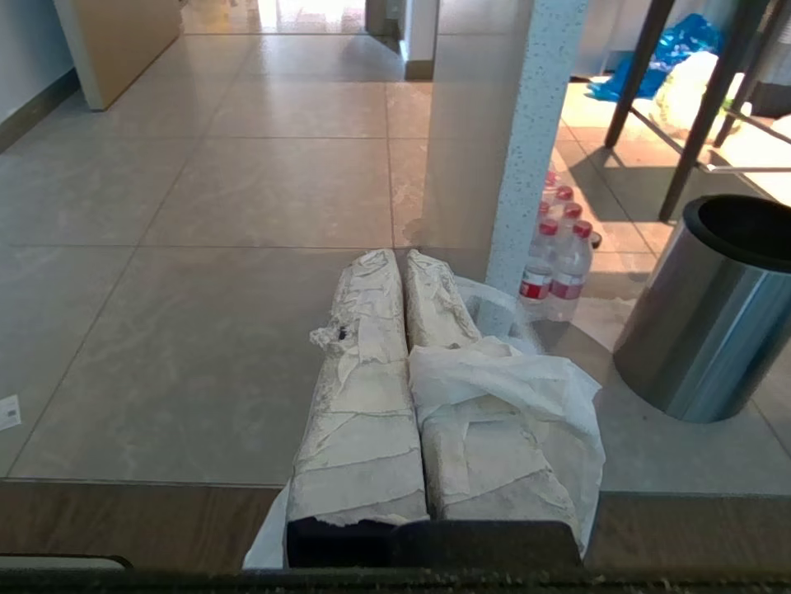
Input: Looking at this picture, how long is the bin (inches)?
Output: It comes to about 14.8 in.
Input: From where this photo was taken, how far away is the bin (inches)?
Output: I'd say 30.1 in.
